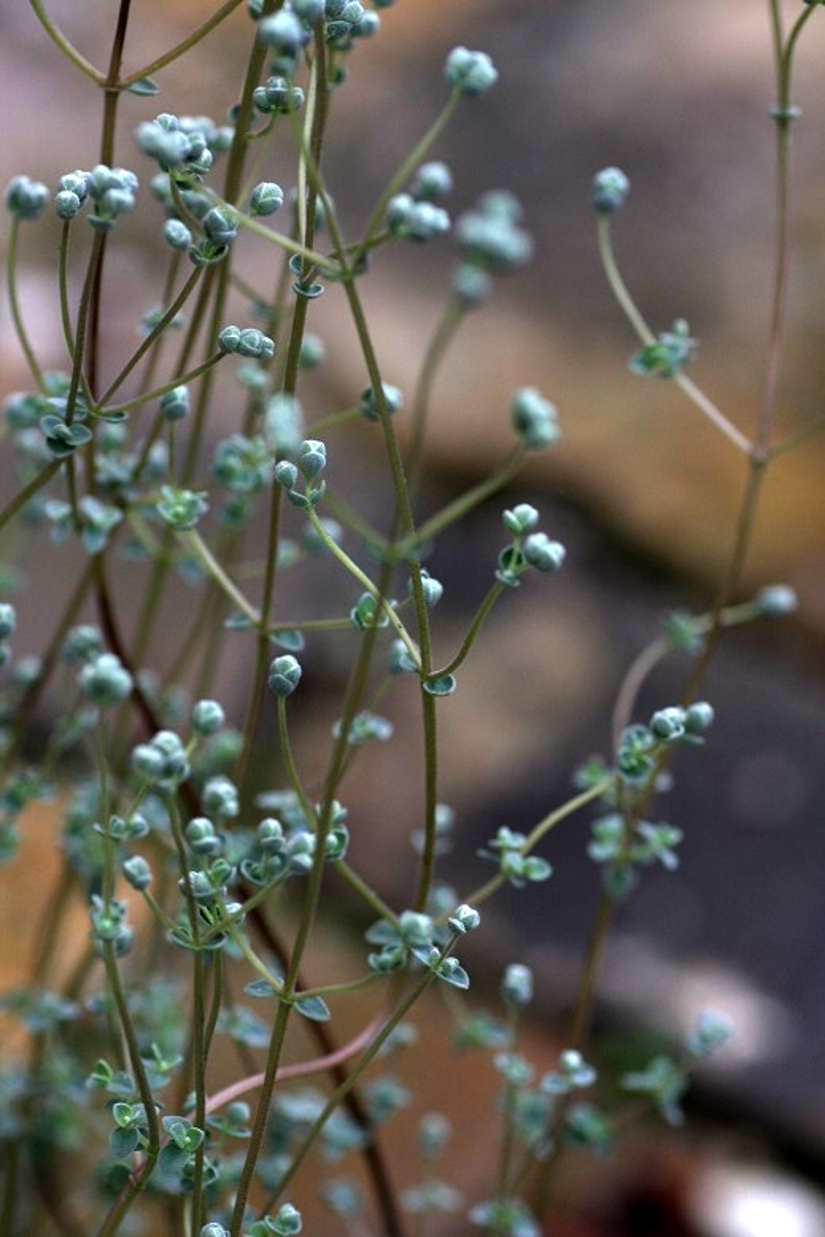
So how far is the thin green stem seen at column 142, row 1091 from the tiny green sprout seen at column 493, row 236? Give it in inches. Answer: 6.5
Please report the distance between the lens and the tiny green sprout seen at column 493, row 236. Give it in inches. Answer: 11.5
